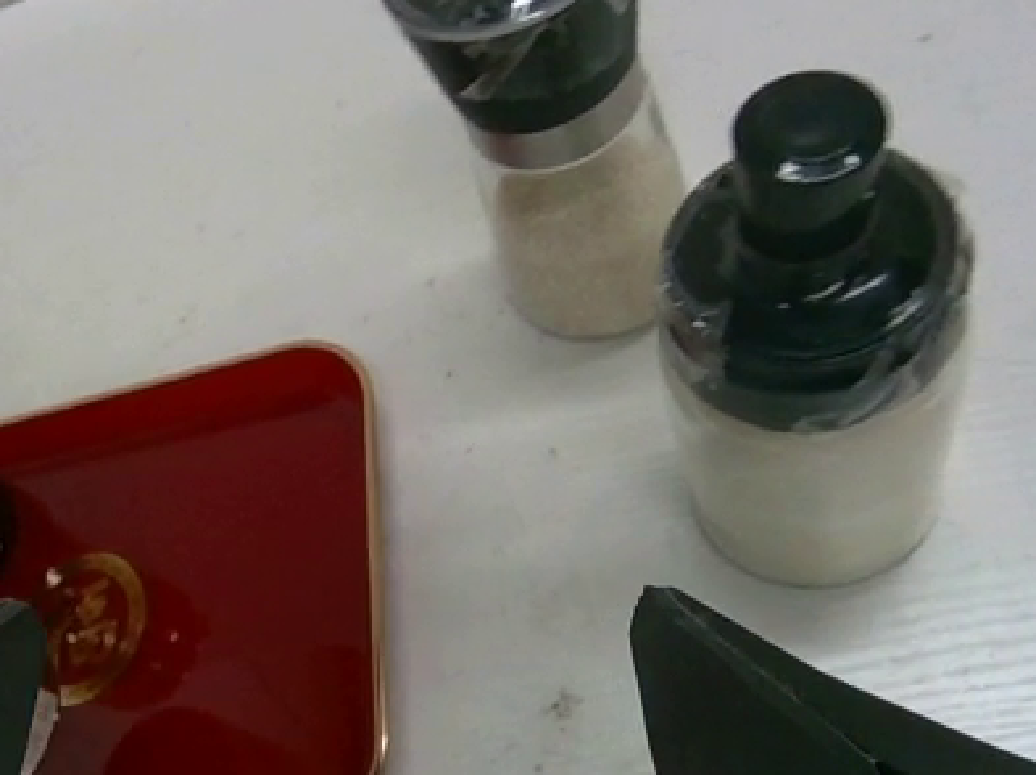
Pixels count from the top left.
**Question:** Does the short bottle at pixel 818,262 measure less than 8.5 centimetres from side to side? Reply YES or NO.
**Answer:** YES.

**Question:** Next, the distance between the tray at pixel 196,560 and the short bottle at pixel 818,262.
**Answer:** ~22.8 centimetres.

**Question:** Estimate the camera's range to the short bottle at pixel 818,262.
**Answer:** ~18.5 centimetres.

